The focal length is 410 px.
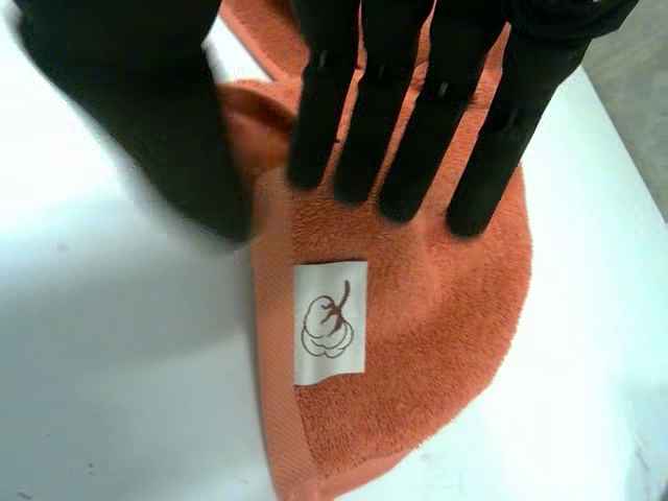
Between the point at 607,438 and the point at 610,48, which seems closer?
the point at 607,438

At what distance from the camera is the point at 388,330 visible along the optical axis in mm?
190

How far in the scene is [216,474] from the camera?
15.0cm

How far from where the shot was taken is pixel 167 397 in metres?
0.15

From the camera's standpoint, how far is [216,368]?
16.2 cm

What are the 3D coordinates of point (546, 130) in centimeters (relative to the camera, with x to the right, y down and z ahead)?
(23.3, -12.5, 44.1)

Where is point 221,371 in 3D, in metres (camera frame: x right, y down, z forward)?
(-0.043, 0.049, 0.163)

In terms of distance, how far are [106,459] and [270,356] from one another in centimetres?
6.4

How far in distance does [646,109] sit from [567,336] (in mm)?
471

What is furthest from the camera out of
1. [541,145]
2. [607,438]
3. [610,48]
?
[610,48]

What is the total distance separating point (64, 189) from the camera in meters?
0.16

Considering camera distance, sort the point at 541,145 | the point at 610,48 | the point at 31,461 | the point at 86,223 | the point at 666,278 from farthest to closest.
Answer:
the point at 610,48 → the point at 666,278 → the point at 541,145 → the point at 86,223 → the point at 31,461

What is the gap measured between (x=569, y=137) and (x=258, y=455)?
488 millimetres

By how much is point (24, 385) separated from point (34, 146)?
0.288 ft

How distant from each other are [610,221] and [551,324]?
221 millimetres

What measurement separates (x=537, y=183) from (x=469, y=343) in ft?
0.79

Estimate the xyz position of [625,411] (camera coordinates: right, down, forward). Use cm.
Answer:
(23.3, 13.0, 32.2)

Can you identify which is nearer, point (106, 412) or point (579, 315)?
point (106, 412)

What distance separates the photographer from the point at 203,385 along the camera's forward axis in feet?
0.52

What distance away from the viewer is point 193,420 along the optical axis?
152 millimetres

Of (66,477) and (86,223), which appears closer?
(66,477)

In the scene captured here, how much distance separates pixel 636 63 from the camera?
59.0cm

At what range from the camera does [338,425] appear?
173 mm
